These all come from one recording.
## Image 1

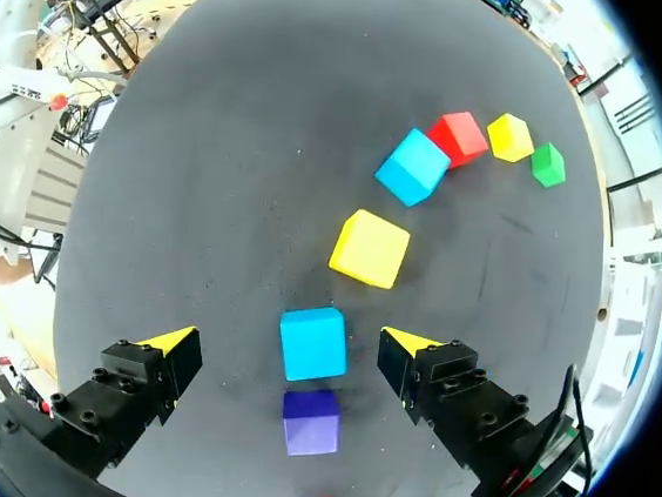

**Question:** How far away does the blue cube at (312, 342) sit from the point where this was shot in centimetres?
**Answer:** I'd say 10.8 centimeters.

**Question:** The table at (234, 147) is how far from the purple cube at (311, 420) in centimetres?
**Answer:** I get 16.4 centimeters.

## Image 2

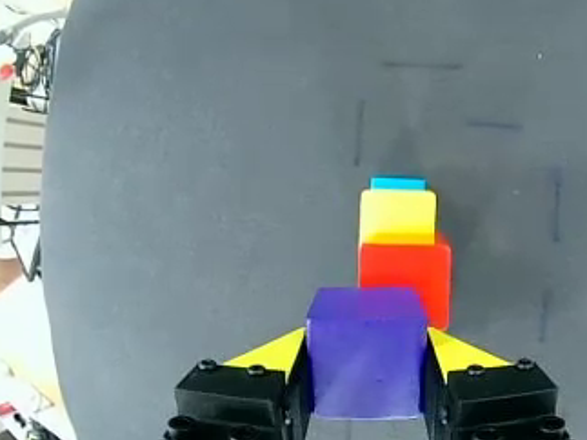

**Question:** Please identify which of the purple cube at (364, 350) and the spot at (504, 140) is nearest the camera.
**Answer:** Should be the purple cube at (364, 350).

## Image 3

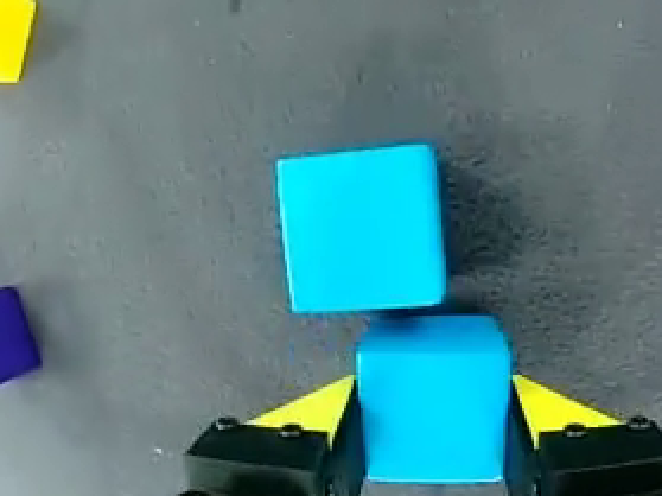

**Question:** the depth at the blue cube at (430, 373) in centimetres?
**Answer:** Somewhere near 9.0 centimeters.

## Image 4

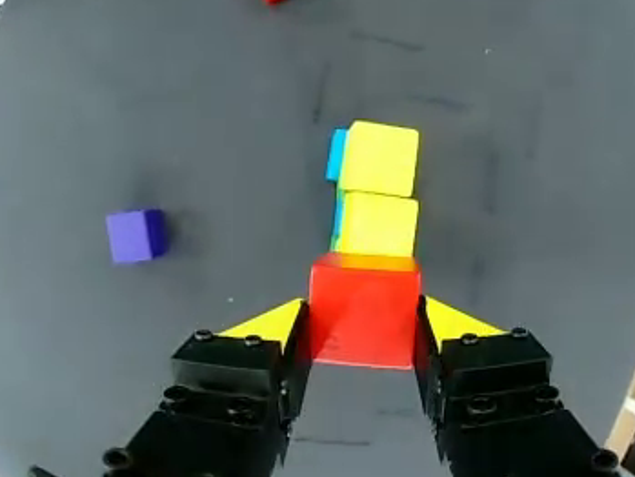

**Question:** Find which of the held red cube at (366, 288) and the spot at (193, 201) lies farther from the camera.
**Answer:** the spot at (193, 201)

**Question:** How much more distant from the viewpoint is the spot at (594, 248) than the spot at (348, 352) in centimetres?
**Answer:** By about 15.0 centimeters.

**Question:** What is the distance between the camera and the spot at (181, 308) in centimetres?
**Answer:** Its depth is about 25.6 centimeters.

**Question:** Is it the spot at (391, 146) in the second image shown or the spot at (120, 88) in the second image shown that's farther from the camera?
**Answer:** The spot at (120, 88) in the second image shown is deeper.

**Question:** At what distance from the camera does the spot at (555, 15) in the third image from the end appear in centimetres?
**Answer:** Around 18.3 centimeters.

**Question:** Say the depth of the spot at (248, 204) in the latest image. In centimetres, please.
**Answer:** It's 25.0 centimeters away.

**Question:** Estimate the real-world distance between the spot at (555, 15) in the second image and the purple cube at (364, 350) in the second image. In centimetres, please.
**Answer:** About 24.3 centimeters, straight-line.

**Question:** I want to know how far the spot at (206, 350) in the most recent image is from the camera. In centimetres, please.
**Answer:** Somewhere near 8.3 centimeters.

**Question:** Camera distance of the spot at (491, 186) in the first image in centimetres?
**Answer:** 16.2 centimeters.

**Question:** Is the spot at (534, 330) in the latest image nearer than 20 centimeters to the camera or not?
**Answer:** no

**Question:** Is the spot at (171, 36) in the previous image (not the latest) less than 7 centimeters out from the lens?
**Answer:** no

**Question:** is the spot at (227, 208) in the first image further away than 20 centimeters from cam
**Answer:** no

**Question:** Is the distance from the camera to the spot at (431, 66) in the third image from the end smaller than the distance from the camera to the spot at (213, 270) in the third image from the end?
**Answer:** yes

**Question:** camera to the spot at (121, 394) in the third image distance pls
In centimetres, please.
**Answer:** 14.7 centimeters.

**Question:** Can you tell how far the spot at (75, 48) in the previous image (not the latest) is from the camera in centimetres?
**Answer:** 14.0 centimeters, roughly.

